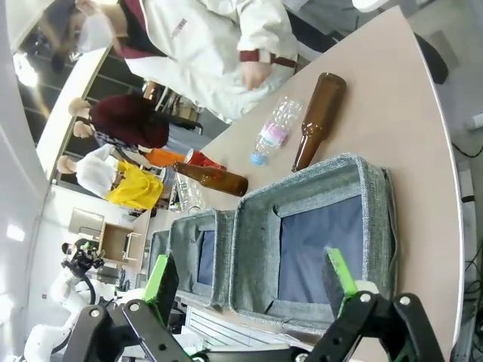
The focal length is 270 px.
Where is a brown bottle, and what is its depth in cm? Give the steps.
Pixel: (326, 101)
Opposite edges: (304, 119), (330, 129)
Size in the image = sqrt((330 - 304)^2 + (129 - 119)^2) = 28 px
True size ≈ 5.2 cm
Depth = focal length * true size / size in the image = 270 * 5.2 / 28 = 50.1 cm
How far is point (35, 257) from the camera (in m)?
4.154
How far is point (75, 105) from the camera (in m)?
1.955
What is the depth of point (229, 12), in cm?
61.8
